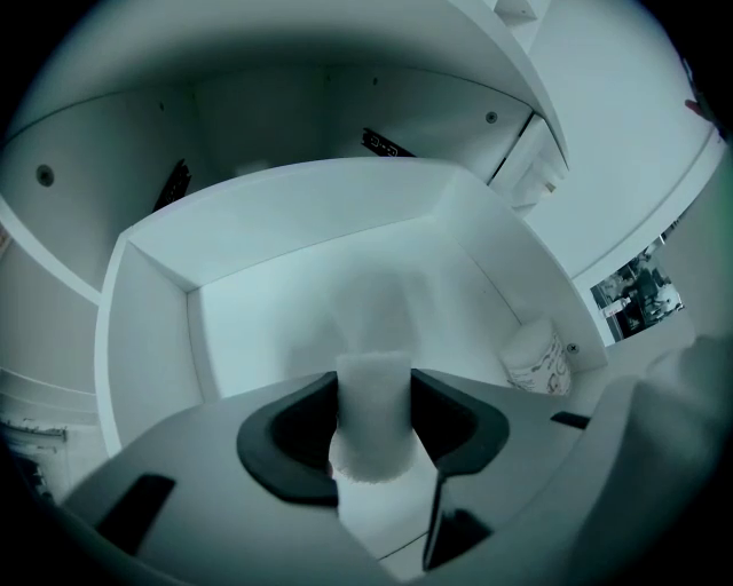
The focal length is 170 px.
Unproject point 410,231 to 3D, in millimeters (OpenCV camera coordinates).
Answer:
(55, -78, 214)

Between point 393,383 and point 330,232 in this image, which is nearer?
point 393,383

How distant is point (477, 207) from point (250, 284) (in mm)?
272

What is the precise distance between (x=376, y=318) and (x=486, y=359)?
0.129 m

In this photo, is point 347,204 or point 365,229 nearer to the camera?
point 347,204

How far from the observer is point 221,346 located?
12.2 centimetres

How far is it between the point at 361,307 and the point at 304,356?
0.220ft

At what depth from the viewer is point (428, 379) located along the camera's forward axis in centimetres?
7.5

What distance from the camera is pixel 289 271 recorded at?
0.532ft

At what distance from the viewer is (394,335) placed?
155mm

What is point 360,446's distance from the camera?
7.6cm

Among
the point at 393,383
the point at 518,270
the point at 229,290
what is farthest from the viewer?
the point at 518,270

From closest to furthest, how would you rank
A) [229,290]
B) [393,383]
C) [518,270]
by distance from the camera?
[393,383] → [229,290] → [518,270]

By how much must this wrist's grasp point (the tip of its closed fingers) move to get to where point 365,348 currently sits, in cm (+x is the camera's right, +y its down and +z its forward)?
(-1.0, -0.4, 3.7)

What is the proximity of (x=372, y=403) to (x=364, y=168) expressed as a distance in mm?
180

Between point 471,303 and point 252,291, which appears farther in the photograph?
point 471,303

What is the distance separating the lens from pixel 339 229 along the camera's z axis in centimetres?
18.2

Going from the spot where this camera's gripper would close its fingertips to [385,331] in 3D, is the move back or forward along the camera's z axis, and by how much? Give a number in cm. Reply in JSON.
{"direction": "forward", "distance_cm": 4.6}

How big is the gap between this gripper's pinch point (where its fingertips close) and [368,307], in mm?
66

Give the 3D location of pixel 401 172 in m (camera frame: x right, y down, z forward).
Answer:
(0.035, -0.125, 0.158)

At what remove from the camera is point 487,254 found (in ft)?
0.641

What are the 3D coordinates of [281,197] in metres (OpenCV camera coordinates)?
(-0.071, -0.078, 0.123)

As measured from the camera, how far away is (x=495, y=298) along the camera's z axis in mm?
194

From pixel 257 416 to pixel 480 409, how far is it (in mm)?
75

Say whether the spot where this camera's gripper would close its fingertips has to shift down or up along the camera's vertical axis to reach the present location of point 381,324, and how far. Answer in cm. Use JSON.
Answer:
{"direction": "up", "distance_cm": 2.3}

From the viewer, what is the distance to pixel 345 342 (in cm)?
14.5
